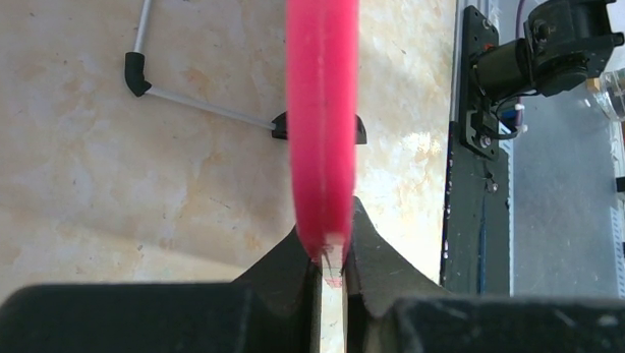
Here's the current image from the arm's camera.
How far is the spot at (361, 193) from the spot at (250, 282)?
[A] 6.4 in [B] 11.6 in
Answer: [B]
What is the distance between the spot at (209, 2) and the spot at (136, 115), measured point to point?
[A] 7.9 in [B] 4.0 in [C] 15.5 in [D] 30.7 in
Answer: [B]
The spot at (474, 70) is how far from the camera?
[A] 19.9 in [B] 136.7 in [C] 72.0 in [D] 37.9 in
Answer: [A]
How far does the camera sit from the spot at (209, 2)?
[A] 12.0 in [B] 5.4 in [C] 8.0 in
Answer: [A]
Which one's nearer, the spot at (476, 262) or the spot at (361, 193)?
[A] the spot at (361, 193) [B] the spot at (476, 262)
Answer: [A]
